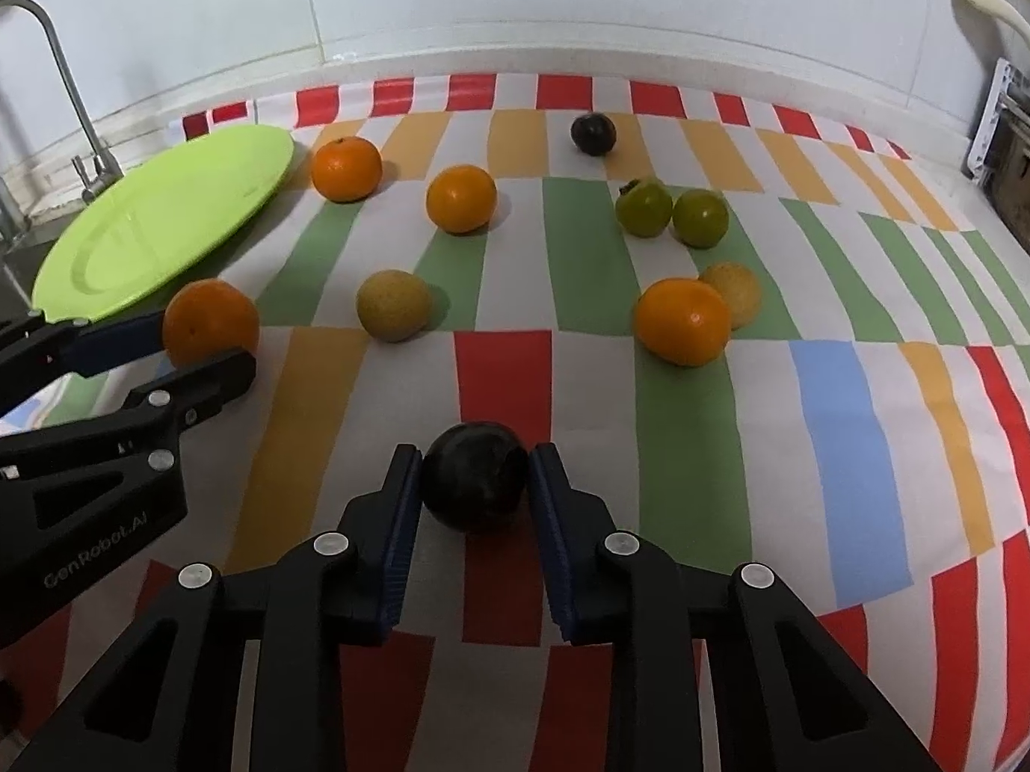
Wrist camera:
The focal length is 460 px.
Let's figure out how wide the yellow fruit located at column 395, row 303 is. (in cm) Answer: 2.9 cm.
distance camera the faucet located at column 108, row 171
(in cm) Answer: 31.7 cm.
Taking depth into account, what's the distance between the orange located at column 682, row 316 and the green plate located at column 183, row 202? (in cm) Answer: 32.1 cm.
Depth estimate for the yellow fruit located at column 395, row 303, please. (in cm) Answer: 16.5 cm.
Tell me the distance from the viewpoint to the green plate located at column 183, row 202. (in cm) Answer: 27.4 cm.
